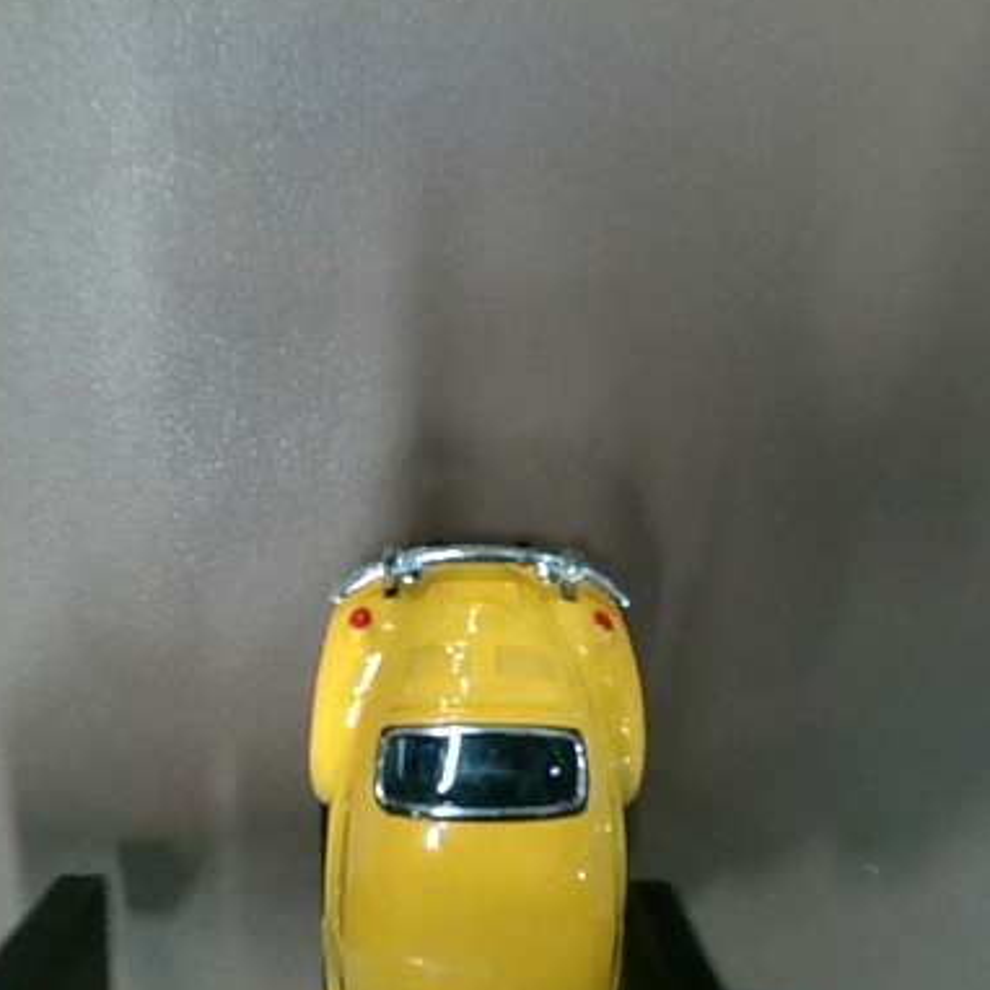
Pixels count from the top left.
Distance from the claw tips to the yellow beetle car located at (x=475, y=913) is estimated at 55 mm.
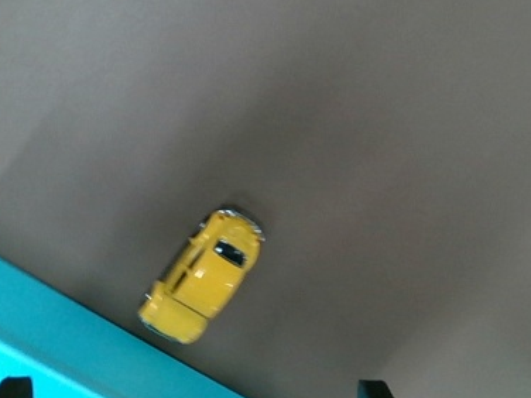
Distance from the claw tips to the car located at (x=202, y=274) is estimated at 215 mm.
